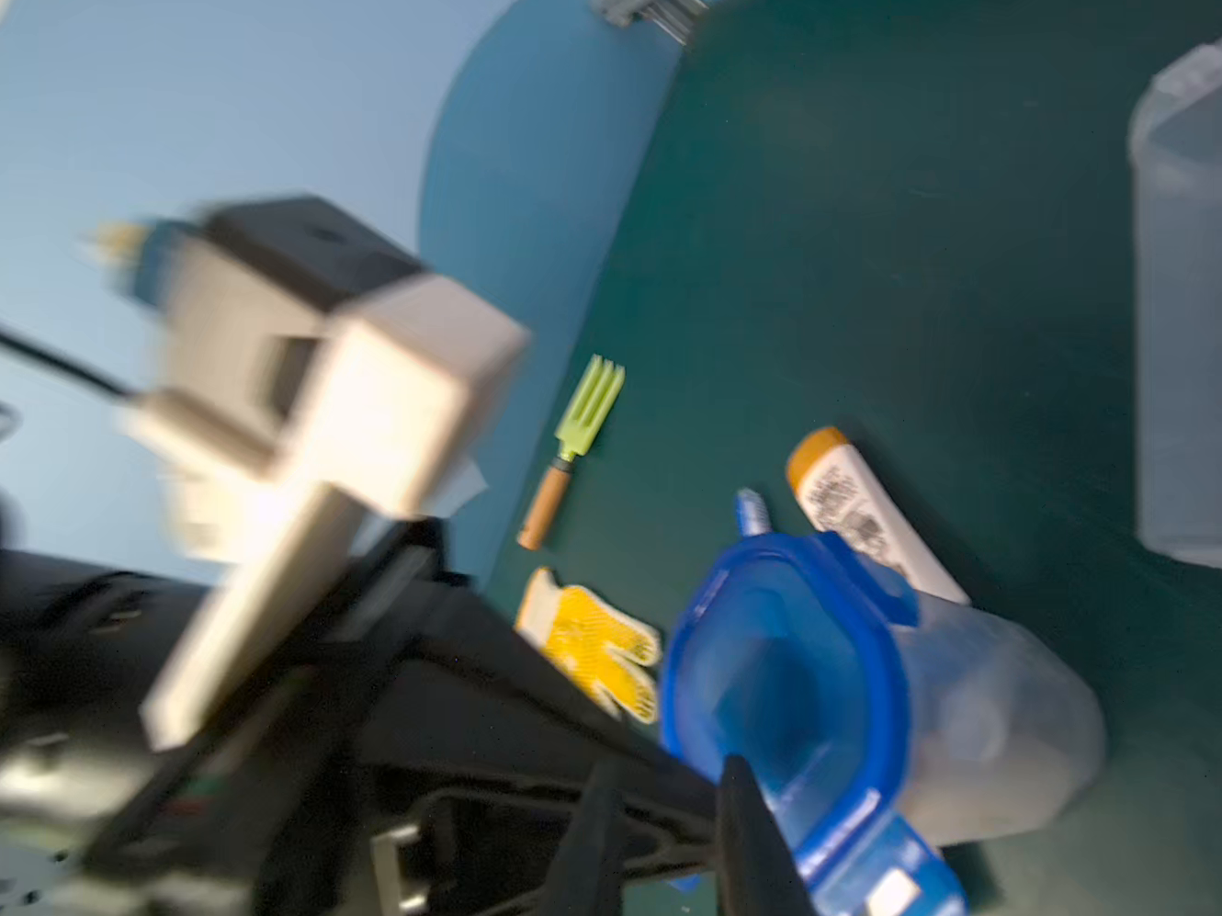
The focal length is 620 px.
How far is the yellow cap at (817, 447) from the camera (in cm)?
34.1
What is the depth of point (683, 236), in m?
0.570
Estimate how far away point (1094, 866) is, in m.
0.219
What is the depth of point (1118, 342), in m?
0.256
